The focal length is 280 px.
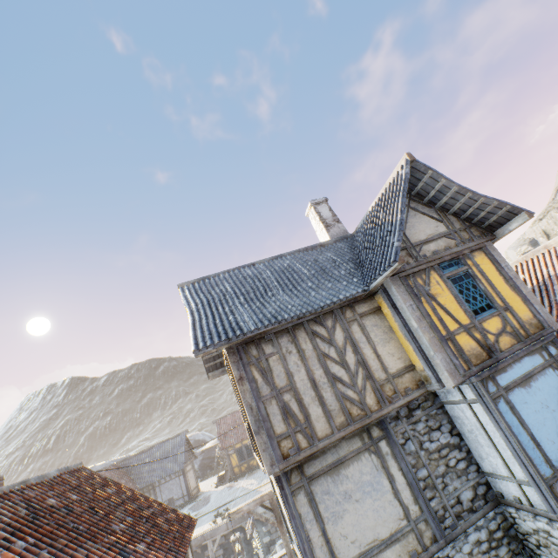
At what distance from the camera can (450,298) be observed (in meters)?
7.65

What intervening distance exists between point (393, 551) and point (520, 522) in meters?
3.00

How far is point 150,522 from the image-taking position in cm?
759

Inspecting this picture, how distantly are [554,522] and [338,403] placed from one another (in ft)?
15.6

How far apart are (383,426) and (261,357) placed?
371cm

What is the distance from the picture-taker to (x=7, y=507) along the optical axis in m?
5.57

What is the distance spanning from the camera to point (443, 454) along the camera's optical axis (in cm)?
726

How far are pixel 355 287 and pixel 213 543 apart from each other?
62.7ft

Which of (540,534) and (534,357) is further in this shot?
(534,357)

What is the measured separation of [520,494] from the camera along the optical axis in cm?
641

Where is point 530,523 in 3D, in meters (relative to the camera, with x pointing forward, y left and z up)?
(6.14, -5.54, -5.38)

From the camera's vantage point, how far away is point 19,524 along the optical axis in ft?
17.5

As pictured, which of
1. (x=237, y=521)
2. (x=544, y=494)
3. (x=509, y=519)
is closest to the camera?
(x=544, y=494)

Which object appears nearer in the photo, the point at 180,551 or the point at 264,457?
the point at 264,457

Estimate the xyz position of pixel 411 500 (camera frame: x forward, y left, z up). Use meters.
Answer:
(6.72, -3.20, -5.32)

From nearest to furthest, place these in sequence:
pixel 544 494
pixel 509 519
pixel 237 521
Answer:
pixel 544 494 → pixel 509 519 → pixel 237 521

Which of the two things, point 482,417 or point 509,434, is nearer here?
point 509,434

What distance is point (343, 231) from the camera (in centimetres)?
1209

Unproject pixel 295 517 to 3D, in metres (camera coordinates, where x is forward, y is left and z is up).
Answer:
(6.24, -0.36, -5.34)

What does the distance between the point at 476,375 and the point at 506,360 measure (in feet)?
3.33

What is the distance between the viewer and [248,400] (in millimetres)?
6648

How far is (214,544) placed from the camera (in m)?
16.8

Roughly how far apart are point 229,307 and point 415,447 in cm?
617
